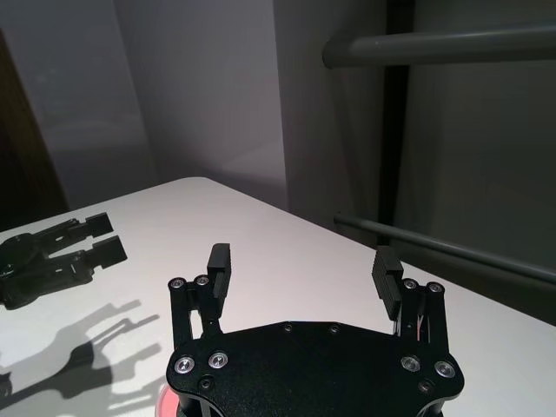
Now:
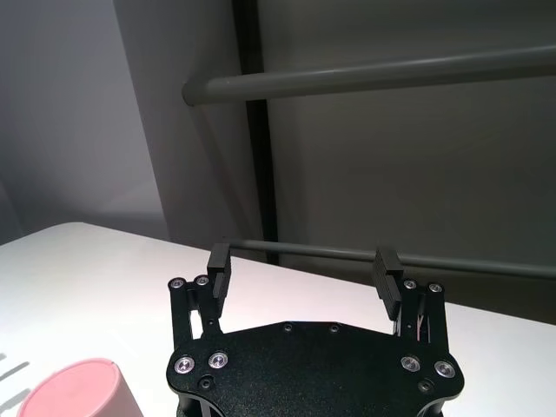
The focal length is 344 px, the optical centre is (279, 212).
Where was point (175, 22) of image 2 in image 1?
out of view
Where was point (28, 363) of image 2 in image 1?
[158, 316]
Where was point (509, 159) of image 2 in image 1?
out of view
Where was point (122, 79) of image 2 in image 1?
[264, 35]
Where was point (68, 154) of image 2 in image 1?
[202, 110]
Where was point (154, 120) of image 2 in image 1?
[290, 81]
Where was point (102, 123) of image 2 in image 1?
[239, 82]
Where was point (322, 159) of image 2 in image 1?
[468, 140]
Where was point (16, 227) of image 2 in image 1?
[152, 172]
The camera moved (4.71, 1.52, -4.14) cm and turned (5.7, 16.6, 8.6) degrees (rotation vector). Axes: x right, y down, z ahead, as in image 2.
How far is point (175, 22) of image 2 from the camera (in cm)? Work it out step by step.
Same point in image 1: out of view, so can't triangulate
Depth ≈ 64.3 cm
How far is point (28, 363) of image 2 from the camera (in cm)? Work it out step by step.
Same point in image 1: (158, 316)
Lens distortion: small
With the camera's turn undone = (158, 316) rotated by (-5.7, -16.6, -8.6) degrees = (46, 404)
Disparity in y = 404 - 363 = 41 px
Pixels from centre = 404 - 212 = 192 px
Depth = (focal length · move down - pixels from centre · move ahead) / disparity = (344 · 1.52 - 192 · (-4.14)) / 41 = (522.88 - (-794.88)) / 41 = 1317.76 / 41 = 32.1 cm
